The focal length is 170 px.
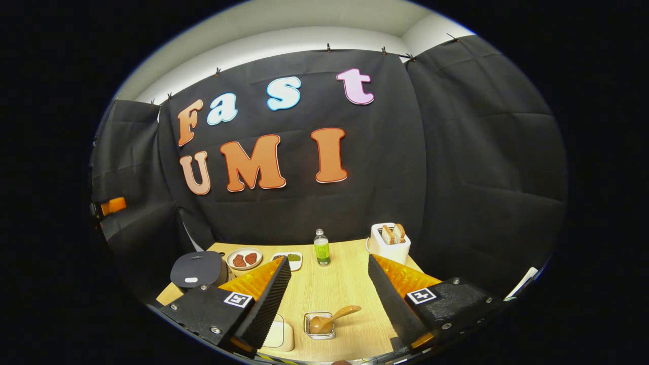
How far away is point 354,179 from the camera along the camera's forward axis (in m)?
0.849

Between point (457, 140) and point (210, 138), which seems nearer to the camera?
point (457, 140)

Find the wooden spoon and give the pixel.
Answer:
(332,319)

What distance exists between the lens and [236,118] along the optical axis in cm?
76.1

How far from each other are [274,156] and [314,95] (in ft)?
1.439

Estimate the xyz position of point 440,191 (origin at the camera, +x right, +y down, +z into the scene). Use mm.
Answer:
(638, 31, 739)

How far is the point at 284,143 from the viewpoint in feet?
2.636

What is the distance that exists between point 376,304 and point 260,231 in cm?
79.7

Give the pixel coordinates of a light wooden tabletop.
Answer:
(324,291)

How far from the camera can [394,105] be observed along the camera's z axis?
0.755 metres

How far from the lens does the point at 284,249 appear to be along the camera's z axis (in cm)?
83.9

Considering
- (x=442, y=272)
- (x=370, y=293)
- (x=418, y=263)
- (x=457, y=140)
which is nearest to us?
(x=370, y=293)

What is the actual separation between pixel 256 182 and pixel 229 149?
27.7 cm

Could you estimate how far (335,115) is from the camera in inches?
30.55

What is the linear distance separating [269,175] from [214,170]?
38.2 cm

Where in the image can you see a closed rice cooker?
(198,269)

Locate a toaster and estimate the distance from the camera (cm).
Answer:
(389, 243), 52.3 cm

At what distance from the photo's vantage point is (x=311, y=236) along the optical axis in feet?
3.028

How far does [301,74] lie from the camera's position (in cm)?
71.7

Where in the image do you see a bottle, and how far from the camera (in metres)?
(321, 248), 0.642 metres

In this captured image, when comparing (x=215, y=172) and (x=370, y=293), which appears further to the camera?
(x=215, y=172)

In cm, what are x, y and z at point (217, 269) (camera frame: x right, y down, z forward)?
(-34.9, 30.4, 36.6)
